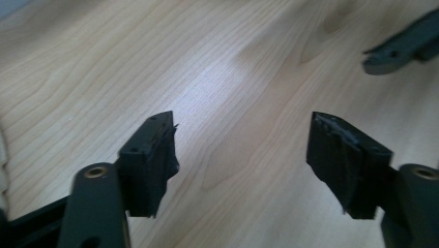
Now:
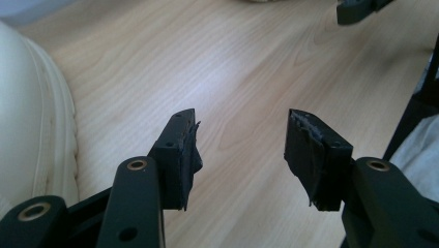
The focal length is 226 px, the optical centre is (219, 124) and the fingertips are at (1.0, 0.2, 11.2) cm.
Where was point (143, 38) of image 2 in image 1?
[100, 50]
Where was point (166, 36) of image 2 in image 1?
[129, 44]
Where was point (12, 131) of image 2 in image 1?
out of view
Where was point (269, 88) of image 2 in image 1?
[268, 97]
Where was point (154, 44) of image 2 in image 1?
[115, 57]
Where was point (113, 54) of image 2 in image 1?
[61, 75]
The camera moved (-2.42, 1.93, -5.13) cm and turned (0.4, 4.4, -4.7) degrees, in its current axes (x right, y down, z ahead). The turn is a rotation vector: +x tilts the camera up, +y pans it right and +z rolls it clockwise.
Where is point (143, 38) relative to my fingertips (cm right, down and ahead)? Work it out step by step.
Match in image 1: (100, 50)
Lens distortion: small
With the camera's turn undone = (100, 50) rotated by (-0.4, -4.4, 4.7) degrees = (84, 38)
Disparity in x = 84 − 143 = -59 px
Pixels from centre = 84 − 219 = -135 px
Depth = (focal length × move right − pixels from centre × move ahead) / disparity = (226 × (-2.42) − (-135) × (-5.13)) / (-59) = (-546.92 − 692.55) / (-59) = -1239.47 / (-59) = 21.0 cm
Right of the camera = (x − centre x) × depth / focal length = (143 − 219) × 21.0 / 226 = -7.1 cm
Down from the camera = (y − centre y) × depth / focal length = (38 − 124) × 21.0 / 226 = -8.0 cm
Offset = (right, down, depth) − fingertips = (-7.1, -8.0, 21.0) − (1.0, 0.2, 11.2) = (-8.1, -8.2, 9.8) cm
Between the fingers? no
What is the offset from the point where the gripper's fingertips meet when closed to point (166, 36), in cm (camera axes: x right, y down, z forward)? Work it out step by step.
Match in image 1: (129, 44)
Lens distortion: small
With the camera's turn undone = (129, 44) rotated by (-0.4, -4.4, 4.7) degrees = (116, 35)
Disparity in x = 116 − 166 = -50 px
Pixels from centre = 116 − 219 = -103 px
Depth = (focal length × move right − pixels from centre × move ahead) / disparity = (226 × (-2.42) − (-103) × (-5.13)) / (-50) = (-546.92 − 528.39) / (-50) = -1075.31 / (-50) = 21.5 cm
Right of the camera ≈ -5.2 cm
Down from the camera ≈ -8.5 cm
Offset = (right, down, depth) − fingertips = (-5.2, -8.5, 21.5) − (1.0, 0.2, 11.2) = (-6.2, -8.7, 10.3) cm
Between the fingers? no
